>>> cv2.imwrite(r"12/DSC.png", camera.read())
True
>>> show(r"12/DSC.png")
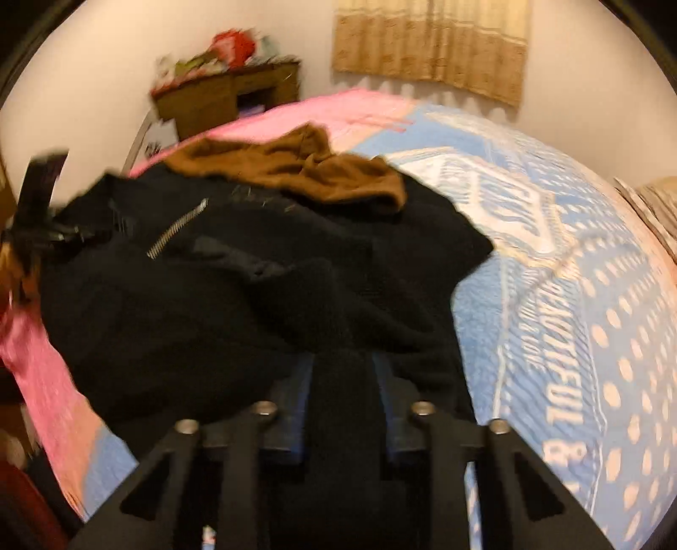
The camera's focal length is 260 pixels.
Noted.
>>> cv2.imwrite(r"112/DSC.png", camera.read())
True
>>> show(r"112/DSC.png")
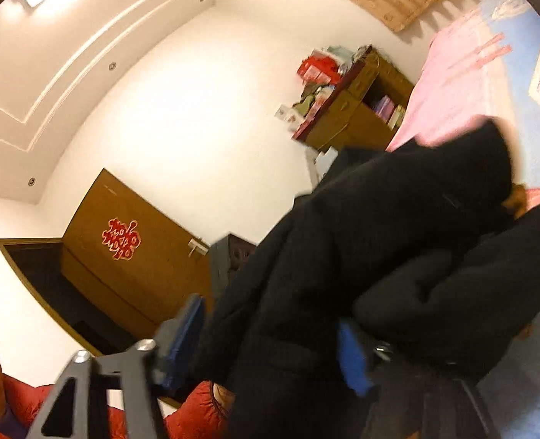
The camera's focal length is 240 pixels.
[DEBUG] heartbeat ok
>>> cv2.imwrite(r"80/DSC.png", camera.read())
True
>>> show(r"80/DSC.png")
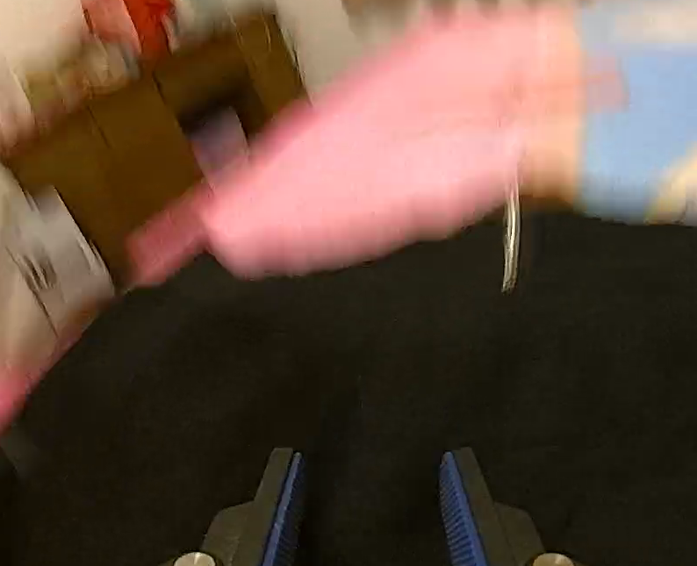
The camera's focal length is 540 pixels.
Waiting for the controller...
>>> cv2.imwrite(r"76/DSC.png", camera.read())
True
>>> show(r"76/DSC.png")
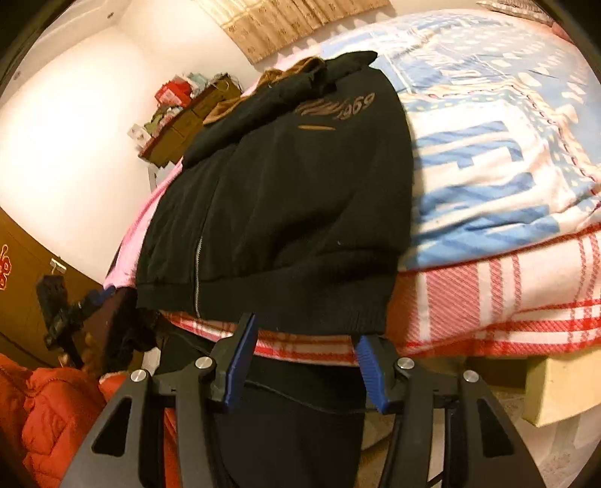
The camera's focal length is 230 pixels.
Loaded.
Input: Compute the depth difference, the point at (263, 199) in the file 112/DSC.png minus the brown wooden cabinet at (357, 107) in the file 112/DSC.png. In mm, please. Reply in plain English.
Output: The point at (263, 199) in the file 112/DSC.png sits deeper in the scene than the brown wooden cabinet at (357, 107) in the file 112/DSC.png, by 402 mm.
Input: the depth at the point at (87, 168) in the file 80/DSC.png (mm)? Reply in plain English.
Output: The distance from the camera to the point at (87, 168) in the file 80/DSC.png is 1388 mm.
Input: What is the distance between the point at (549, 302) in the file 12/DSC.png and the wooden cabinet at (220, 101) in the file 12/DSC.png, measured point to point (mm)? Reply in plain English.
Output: The distance separating the point at (549, 302) in the file 12/DSC.png and the wooden cabinet at (220, 101) in the file 12/DSC.png is roughly 1803 mm.
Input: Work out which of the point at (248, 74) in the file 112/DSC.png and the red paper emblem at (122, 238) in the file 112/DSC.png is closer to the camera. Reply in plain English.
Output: From the camera's viewpoint, the closer of the point at (248, 74) in the file 112/DSC.png and the red paper emblem at (122, 238) in the file 112/DSC.png is the red paper emblem at (122, 238) in the file 112/DSC.png.
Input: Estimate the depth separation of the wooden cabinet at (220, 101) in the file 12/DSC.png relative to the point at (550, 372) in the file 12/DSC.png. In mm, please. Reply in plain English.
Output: Along the viewing axis, the wooden cabinet at (220, 101) in the file 12/DSC.png lies beyond the point at (550, 372) in the file 12/DSC.png by 1026 mm.
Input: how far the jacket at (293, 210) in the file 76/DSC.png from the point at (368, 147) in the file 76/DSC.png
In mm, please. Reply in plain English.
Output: Going straight from the jacket at (293, 210) in the file 76/DSC.png to the point at (368, 147) in the file 76/DSC.png covers 69 mm.
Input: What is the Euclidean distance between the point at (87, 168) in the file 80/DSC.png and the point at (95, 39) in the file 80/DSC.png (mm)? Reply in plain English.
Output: distance from the point at (87, 168) in the file 80/DSC.png to the point at (95, 39) in the file 80/DSC.png is roughly 596 mm
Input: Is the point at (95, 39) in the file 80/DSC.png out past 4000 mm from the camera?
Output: no
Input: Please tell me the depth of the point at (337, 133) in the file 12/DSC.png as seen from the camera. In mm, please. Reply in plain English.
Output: The camera sees the point at (337, 133) in the file 12/DSC.png at a depth of 424 mm.
